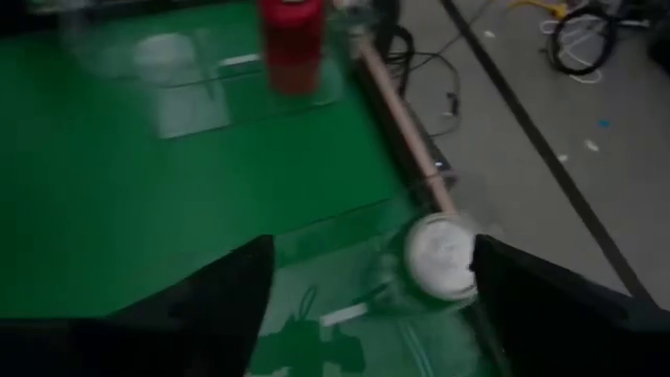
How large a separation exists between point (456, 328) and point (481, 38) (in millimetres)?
1579

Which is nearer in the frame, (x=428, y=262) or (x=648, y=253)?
(x=428, y=262)

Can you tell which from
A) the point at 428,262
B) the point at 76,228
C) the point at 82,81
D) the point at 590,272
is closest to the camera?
the point at 428,262

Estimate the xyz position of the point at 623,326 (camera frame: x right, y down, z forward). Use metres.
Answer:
(0.047, 0.022, 0.055)

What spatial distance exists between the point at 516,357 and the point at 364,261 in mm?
249

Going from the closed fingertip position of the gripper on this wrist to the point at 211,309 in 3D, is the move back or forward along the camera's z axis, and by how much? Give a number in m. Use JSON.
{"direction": "back", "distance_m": 0.045}

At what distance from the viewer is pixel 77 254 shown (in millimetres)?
307

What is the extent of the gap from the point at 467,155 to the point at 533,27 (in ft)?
2.767

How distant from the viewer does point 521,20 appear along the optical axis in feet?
5.294

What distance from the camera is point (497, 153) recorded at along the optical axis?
1.302 meters

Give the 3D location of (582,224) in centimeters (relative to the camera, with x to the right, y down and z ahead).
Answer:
(88.9, 12.6, 121.6)

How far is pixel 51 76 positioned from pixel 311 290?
37.6 cm

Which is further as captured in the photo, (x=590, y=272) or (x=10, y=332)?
(x=590, y=272)

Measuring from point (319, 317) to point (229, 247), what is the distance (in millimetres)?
107

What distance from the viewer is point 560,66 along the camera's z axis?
149.3 centimetres

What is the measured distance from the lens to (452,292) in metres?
0.199

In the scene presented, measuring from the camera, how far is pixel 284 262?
12.66 inches

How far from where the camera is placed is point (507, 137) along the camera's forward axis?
1336mm

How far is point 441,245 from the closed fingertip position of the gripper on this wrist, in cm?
11.5

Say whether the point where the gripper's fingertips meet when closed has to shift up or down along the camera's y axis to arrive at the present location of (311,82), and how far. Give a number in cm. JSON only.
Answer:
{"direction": "up", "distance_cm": 13.7}

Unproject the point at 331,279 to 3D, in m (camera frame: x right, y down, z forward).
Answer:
(-0.006, 0.084, 0.319)

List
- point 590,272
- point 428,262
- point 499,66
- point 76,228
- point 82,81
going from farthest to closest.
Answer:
point 499,66
point 590,272
point 82,81
point 76,228
point 428,262

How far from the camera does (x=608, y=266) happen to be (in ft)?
3.804

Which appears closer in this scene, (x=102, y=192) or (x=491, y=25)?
(x=102, y=192)

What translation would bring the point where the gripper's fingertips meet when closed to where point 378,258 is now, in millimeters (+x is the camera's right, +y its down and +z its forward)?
(29, 48, 222)

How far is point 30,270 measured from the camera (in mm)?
299

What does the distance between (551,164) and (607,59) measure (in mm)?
702
